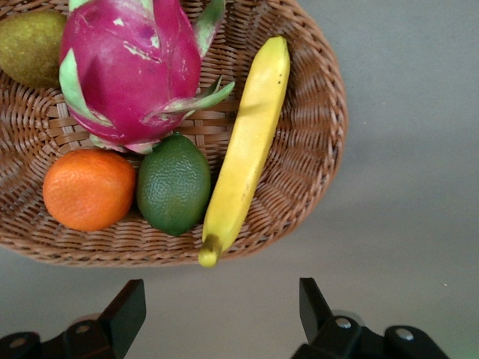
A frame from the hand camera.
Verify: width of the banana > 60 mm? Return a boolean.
false
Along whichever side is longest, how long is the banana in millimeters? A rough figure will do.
186
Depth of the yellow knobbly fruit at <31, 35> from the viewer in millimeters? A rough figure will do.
206
